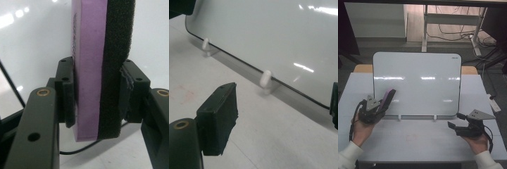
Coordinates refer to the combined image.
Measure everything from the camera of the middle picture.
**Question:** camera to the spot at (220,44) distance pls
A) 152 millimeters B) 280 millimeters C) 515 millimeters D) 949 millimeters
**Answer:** B) 280 millimeters

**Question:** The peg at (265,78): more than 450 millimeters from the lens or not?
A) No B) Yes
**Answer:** A) No

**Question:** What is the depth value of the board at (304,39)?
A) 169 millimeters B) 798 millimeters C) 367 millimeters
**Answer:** A) 169 millimeters

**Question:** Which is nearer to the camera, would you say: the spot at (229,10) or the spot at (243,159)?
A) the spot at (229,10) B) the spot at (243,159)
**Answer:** B) the spot at (243,159)

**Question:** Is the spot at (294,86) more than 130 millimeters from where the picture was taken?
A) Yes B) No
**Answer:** A) Yes

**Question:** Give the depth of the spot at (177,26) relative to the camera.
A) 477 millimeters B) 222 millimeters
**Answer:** A) 477 millimeters

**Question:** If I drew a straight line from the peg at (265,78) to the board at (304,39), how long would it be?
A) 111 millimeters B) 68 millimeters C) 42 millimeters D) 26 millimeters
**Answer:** B) 68 millimeters

